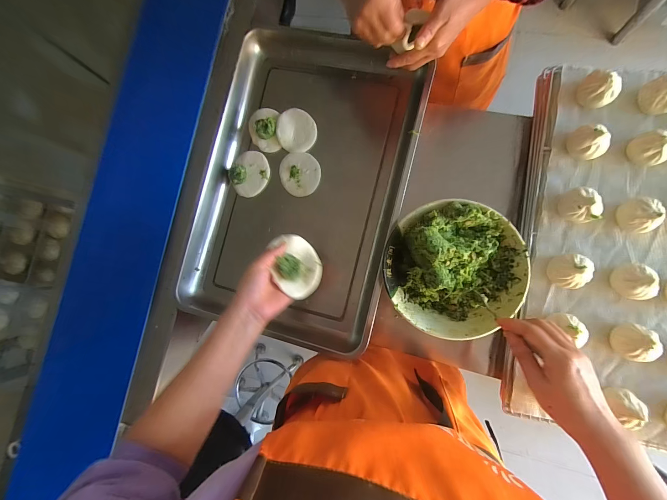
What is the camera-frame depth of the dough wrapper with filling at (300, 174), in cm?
58.2
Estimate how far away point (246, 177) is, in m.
0.57
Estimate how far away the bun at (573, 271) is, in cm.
44.5
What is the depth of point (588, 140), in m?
0.44
